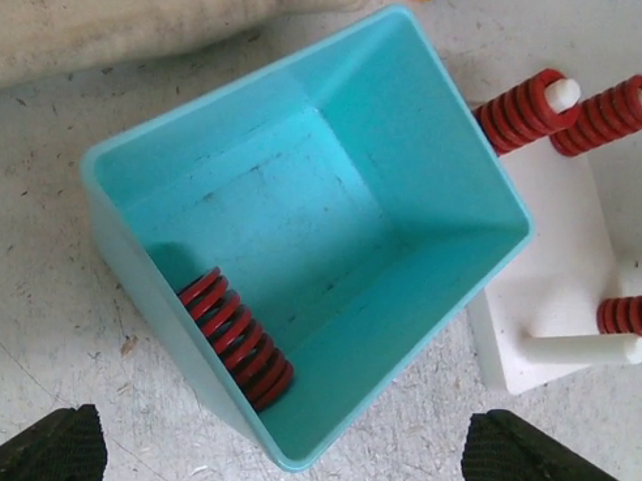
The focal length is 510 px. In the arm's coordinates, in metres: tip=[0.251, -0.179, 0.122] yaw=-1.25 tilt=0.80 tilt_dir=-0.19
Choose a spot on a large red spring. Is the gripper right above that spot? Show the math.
Large red spring: pixel (256, 364)
Where the gripper would land: (156, 409)
Offset right in the image ~ 0.029 m
Offset up in the image ~ 0.017 m
Image right, in the arm's axes = (cos(yaw), sin(yaw)) = (cos(-1.25), sin(-1.25)) = (0.315, -0.949)
Image up, in the arm's axes = (-sin(yaw), cos(yaw)) = (0.949, 0.315)
Move = offset right * image right + offset up * image up = 0.029 * (0.315, -0.949) + 0.017 * (0.949, 0.315) = (0.025, -0.022) m
New position = tip + move = (0.251, -0.179) + (0.025, -0.022) = (0.276, -0.201) m
Length of the move = sqrt(0.025**2 + (-0.022)**2) = 0.033 m
Lined up (within 0.02 m)? 0.033 >= 0.02, so no
